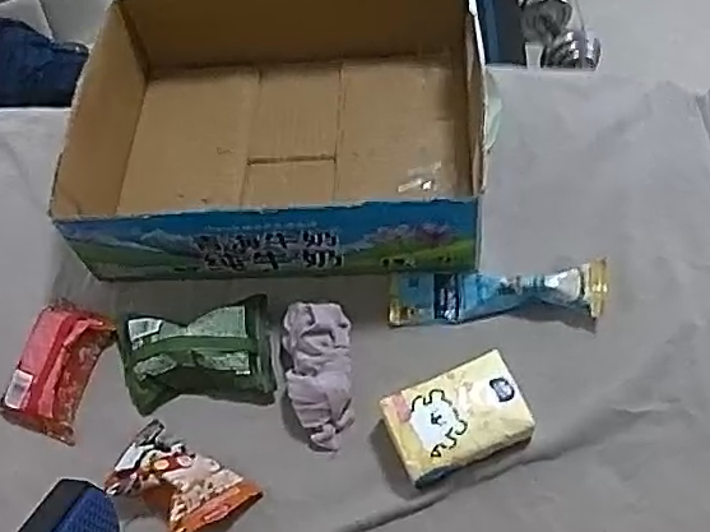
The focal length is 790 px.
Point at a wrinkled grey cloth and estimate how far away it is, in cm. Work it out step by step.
Position in the image: (312, 324)
Edge pixels: (314, 303), (320, 450)
Size in pixels = √((320 - 314)² + (450 - 303)²) = 147 px
Physical size ≈ 11.7 cm
Depth = focal length × physical size / size in pixels = 790 × 11.7 / 147 = 62.9 cm
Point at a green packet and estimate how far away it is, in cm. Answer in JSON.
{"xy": [221, 354], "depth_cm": 59.5}
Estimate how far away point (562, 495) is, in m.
0.556
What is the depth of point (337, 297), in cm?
64.2
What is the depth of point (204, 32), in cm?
74.5
